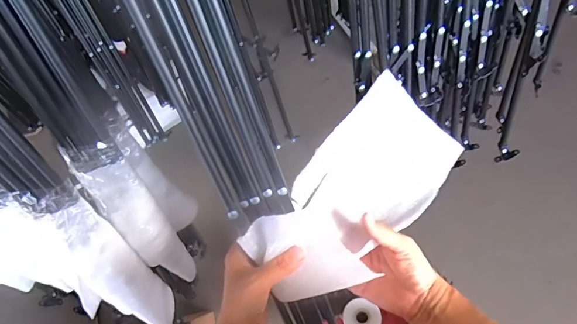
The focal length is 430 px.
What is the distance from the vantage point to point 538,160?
124.4 cm

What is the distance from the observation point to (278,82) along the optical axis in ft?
4.386

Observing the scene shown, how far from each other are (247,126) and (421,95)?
38.2cm

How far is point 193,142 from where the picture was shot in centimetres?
84.1

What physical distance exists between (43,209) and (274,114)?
1.595ft

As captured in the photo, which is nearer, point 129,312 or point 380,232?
point 380,232

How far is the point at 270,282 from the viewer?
38.4 cm

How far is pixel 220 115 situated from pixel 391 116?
1.394 feet

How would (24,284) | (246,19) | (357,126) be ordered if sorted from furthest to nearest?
(246,19) > (24,284) > (357,126)

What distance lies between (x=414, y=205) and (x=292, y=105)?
937mm

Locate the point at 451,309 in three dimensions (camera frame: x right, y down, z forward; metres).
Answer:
(0.148, 0.135, 0.391)

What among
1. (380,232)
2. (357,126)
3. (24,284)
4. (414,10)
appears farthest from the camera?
(414,10)

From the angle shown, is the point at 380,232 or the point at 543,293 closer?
the point at 380,232

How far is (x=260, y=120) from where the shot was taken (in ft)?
2.725

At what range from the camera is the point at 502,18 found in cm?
56.7

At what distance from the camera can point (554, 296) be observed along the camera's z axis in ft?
3.995

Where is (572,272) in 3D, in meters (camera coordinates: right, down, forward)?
(0.810, 0.316, 1.222)

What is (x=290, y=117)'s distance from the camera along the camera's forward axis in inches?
54.17

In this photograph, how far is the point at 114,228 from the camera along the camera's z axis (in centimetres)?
47.6

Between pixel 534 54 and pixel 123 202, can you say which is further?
pixel 534 54

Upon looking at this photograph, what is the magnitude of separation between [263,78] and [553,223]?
0.994 m

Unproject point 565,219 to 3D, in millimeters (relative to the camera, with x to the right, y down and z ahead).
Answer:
(803, 167, 1242)

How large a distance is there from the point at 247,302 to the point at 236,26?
1.644 ft
